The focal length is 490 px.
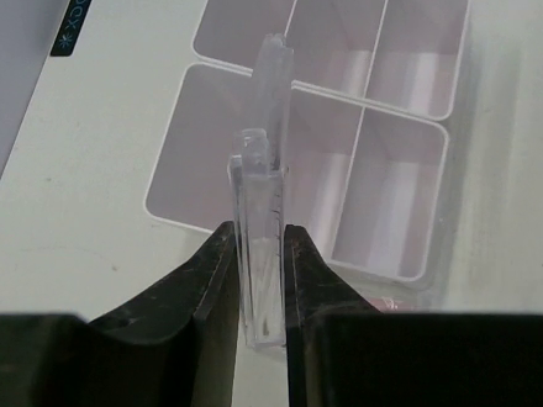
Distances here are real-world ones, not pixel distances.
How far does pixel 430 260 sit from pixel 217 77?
0.166 metres

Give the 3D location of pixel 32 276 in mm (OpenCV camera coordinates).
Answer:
(-224, 69, 461)

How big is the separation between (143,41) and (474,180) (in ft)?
1.154

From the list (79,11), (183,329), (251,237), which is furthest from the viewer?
(79,11)

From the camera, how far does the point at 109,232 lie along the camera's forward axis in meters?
0.443

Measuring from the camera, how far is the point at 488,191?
0.332 meters

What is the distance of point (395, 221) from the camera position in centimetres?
34.7

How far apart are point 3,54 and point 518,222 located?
0.510 m

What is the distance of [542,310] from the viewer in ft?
0.989

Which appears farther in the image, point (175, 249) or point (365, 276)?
point (175, 249)

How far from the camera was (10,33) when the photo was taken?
0.507 meters

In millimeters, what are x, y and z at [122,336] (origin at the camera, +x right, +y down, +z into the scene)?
(-20, 18, 68)

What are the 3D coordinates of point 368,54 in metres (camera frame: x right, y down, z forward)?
(0.080, -0.122, 0.390)

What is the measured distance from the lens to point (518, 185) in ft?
1.068

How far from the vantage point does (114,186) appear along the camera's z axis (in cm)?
45.5

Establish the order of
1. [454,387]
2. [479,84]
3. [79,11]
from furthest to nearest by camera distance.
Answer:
[79,11]
[479,84]
[454,387]

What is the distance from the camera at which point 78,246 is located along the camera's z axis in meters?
0.451

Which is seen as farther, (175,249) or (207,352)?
(175,249)

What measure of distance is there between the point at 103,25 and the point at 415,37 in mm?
345

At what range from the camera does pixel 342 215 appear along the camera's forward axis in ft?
0.909

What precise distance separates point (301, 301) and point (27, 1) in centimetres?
56.1

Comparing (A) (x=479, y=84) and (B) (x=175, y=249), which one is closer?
(A) (x=479, y=84)

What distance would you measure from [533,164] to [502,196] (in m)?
0.031
